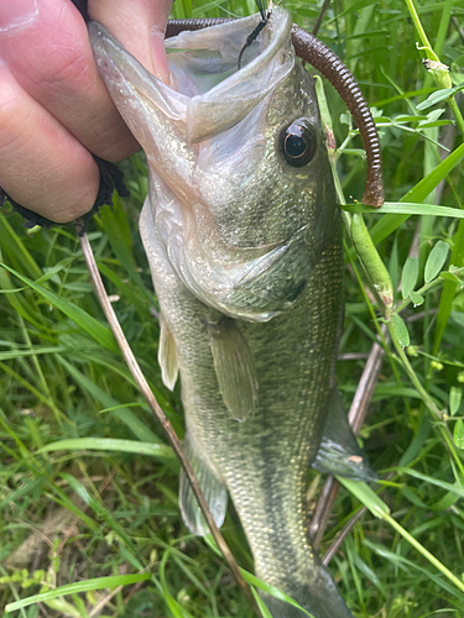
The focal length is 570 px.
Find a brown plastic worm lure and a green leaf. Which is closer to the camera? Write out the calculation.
Brown plastic worm lure: at (342, 87), depth ≈ 22.5 cm
Green leaf: at (81, 588), depth ≈ 28.6 cm
Compare the depths: 22.5 < 28.6
Closer to the camera: brown plastic worm lure
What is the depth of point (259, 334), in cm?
28.1
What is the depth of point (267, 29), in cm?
21.7
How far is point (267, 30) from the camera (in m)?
0.217
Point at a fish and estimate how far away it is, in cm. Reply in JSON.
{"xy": [243, 283], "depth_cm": 24.9}
